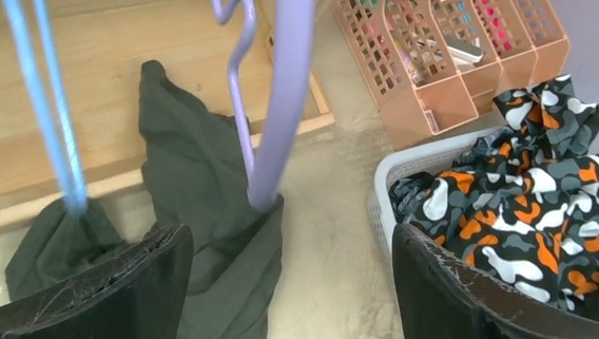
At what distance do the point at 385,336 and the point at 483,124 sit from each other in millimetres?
351

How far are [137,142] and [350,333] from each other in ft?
1.123

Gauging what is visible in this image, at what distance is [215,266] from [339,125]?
265mm

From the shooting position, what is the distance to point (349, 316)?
0.566 metres

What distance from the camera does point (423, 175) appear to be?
0.575 meters

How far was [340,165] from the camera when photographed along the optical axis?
608 mm

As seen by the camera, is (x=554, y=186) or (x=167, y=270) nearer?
(x=167, y=270)

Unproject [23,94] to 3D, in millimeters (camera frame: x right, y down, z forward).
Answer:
(-296, -81, 490)

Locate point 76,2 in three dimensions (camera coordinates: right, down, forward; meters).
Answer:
(-0.251, -0.188, 0.510)

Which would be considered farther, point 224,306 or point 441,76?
point 441,76

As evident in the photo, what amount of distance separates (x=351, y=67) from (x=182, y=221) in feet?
1.098

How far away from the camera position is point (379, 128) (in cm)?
64.1

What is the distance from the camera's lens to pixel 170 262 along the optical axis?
124 mm

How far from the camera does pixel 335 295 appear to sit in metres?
0.566

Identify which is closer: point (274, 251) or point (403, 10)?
point (274, 251)

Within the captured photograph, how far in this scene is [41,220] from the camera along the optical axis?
0.426 m

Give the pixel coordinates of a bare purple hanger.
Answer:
[288,58]

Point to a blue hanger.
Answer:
(26, 58)

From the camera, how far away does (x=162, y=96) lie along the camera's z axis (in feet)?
1.569
